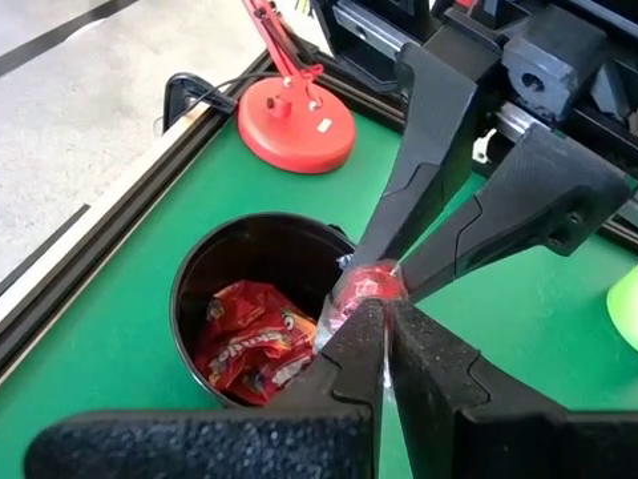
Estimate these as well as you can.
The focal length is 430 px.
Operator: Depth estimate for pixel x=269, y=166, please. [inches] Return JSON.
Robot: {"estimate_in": 20}
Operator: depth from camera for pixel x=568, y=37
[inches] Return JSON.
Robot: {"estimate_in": 4}
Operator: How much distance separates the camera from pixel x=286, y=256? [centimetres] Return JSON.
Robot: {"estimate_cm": 35}
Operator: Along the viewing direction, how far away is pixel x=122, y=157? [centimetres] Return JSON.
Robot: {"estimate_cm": 147}
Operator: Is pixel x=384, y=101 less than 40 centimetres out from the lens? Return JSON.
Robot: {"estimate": false}
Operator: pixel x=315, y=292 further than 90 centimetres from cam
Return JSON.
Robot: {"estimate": false}
